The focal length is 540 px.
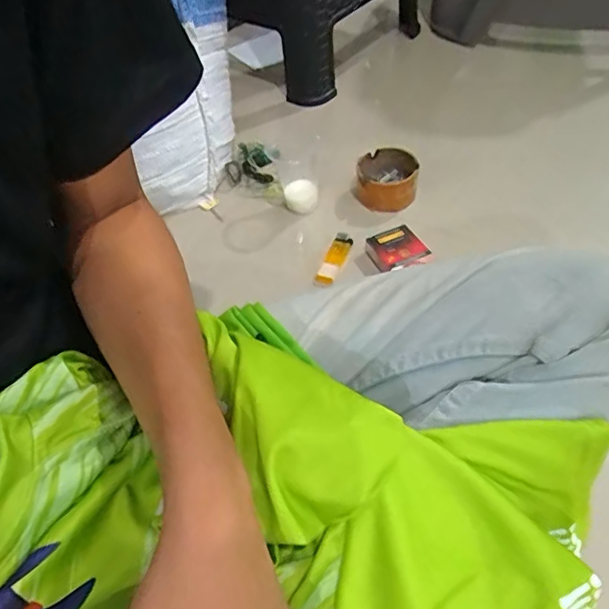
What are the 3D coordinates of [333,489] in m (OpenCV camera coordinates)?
(0.016, 0.099, 0.287)

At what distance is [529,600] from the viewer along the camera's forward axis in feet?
1.006

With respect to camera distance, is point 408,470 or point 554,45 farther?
point 554,45

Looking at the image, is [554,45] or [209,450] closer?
[209,450]

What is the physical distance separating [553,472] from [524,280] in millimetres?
124

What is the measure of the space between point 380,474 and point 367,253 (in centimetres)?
41.1

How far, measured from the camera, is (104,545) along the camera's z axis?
1.000 feet

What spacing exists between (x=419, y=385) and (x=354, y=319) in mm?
68

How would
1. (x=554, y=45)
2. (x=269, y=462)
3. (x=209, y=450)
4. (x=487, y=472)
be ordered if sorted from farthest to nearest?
(x=554, y=45) > (x=487, y=472) > (x=269, y=462) > (x=209, y=450)

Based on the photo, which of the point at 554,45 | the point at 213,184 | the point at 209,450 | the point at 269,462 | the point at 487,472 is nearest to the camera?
the point at 209,450

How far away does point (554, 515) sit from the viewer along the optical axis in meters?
0.359

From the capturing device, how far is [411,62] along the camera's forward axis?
1.086 m

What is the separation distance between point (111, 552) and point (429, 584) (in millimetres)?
180

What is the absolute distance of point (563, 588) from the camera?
0.995ft

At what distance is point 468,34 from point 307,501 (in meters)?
0.945

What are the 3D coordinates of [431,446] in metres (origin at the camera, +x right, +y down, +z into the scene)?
(0.075, 0.084, 0.318)

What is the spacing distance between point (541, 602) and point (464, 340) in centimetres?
15.5

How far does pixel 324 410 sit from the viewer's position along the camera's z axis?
11.79 inches

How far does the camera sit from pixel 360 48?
112.6 cm

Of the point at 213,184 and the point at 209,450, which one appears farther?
the point at 213,184

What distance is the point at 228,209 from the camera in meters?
0.753

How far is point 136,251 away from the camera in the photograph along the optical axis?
339 mm

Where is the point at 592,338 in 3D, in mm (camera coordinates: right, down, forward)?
(182, 22, 343)
